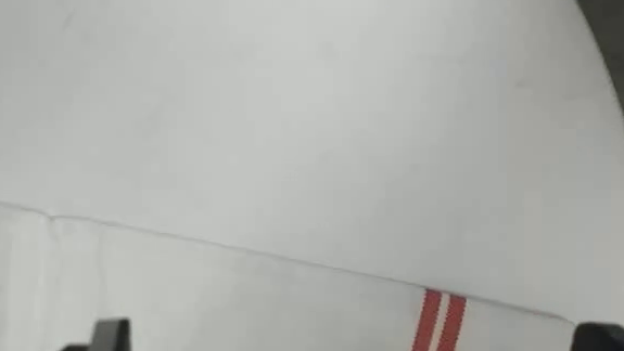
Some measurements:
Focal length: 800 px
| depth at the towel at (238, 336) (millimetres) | 514 |
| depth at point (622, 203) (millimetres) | 510 |
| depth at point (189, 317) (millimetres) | 514 |
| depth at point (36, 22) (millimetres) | 532 |
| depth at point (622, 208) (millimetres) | 510 |
